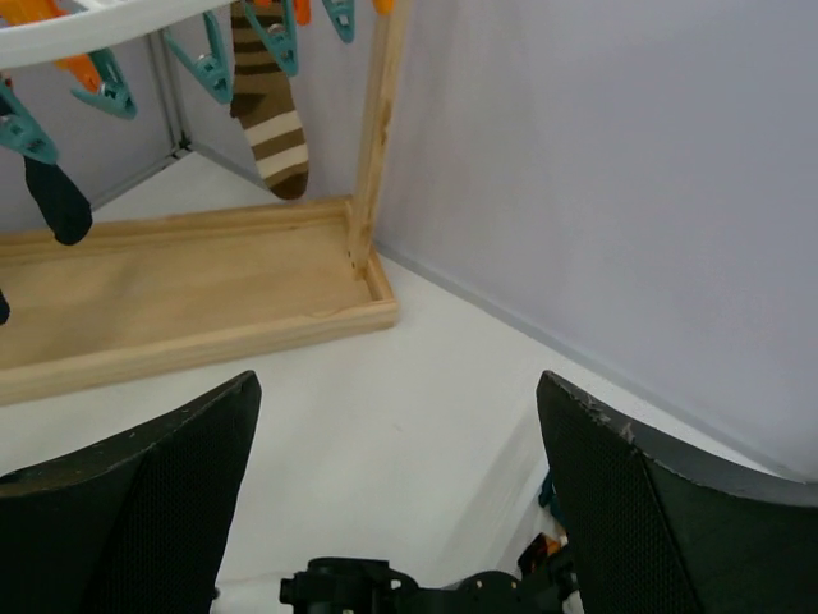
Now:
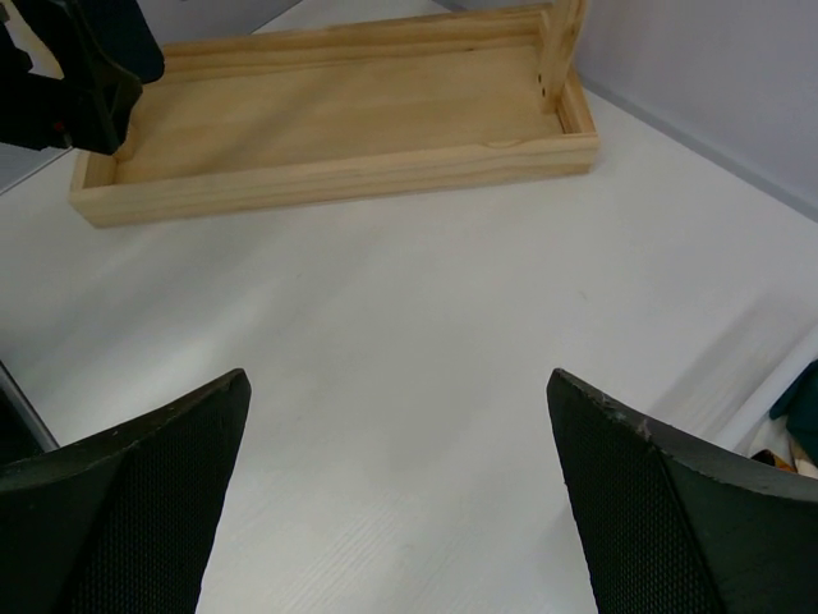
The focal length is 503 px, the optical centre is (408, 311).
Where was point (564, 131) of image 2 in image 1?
[371, 296]
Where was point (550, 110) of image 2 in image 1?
[359, 277]
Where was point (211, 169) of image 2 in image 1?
[54, 349]
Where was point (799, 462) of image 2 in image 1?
[562, 538]
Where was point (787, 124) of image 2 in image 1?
[522, 285]
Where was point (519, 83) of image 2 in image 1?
[334, 256]
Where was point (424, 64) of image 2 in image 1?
[255, 242]
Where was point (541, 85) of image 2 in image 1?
[350, 259]
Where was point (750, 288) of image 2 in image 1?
[516, 405]
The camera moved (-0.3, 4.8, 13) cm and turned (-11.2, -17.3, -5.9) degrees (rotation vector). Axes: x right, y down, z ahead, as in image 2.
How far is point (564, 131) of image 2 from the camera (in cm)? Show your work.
Same point in image 1: (371, 296)
Lens distortion: small
With the camera's turn undone = (371, 296) rotated by (11.2, 17.3, 5.9) degrees = (533, 198)
Shift in y = 198 − 131 = 67 px
Pixels from centre = 198 − 311 = -113 px
Depth = (focal length × move down − pixels from centre × move ahead) / shift = (503 × 4.8 − (-113) × 13) / 67 = (2414.4 − (-1469)) / 67 = 3883.4 / 67 = 58.0 cm
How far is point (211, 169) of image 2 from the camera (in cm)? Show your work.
Same point in image 1: (54, 349)
Lens distortion: small
With the camera's turn undone = (54, 349) rotated by (11.2, 17.3, 5.9) degrees = (247, 227)
Shift in y = 227 − 169 = 58 px
Pixels from centre = 227 − 311 = -84 px
Depth = (focal length × move down − pixels from centre × move ahead) / shift = (503 × 4.8 − (-84) × 13) / 58 = (2414.4 − (-1092)) / 58 = 3506.4 / 58 = 60.5 cm
